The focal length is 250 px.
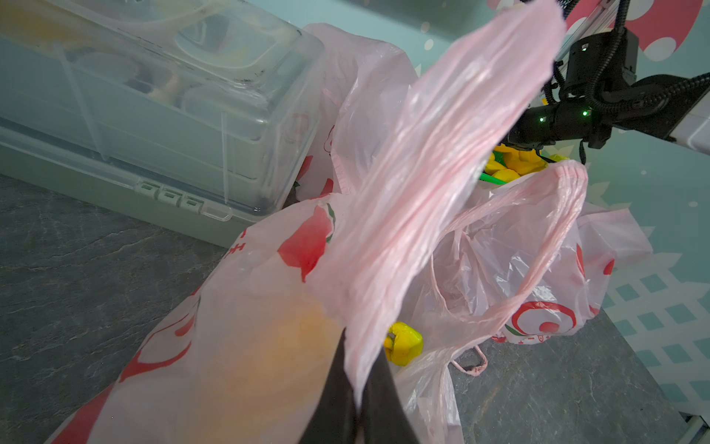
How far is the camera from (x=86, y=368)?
0.23 metres

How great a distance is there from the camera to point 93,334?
0.810 feet

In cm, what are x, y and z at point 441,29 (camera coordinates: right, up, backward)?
(18.3, 38.3, -54.5)

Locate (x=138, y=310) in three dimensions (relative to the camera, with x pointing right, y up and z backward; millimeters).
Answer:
(-240, -97, -270)

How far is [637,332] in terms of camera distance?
0.55 meters

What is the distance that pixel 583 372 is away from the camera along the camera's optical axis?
17.06 inches

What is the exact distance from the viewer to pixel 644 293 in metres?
0.55

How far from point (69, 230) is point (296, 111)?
29.7 cm

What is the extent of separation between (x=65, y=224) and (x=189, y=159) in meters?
0.22

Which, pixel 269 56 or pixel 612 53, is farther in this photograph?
pixel 612 53

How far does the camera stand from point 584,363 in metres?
0.45

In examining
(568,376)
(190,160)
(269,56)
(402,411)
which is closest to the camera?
(402,411)

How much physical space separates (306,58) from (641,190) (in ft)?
2.50

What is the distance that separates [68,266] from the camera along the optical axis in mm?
270

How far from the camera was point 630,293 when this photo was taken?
1.852 ft

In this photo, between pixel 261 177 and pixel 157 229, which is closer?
pixel 261 177

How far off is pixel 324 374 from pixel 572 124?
45.9cm

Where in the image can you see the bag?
(237,337)
